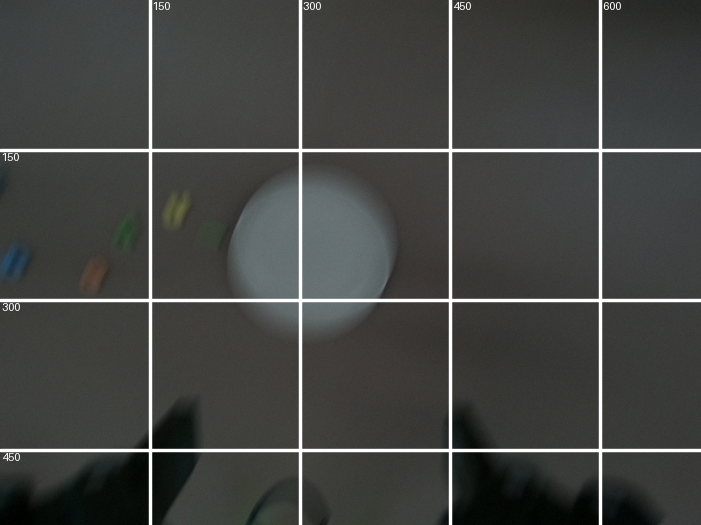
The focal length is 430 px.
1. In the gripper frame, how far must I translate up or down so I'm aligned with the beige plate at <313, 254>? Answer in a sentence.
In the eye-in-hand camera, the up/down gap between the gripper's aim and the beige plate at <313, 254> is 2.8 cm up.
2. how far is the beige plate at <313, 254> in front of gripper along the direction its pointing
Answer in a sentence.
Measured along the approach axis, the fingertips are short of the beige plate at <313, 254> by 38.8 cm.
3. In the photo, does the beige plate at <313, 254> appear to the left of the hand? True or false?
True.
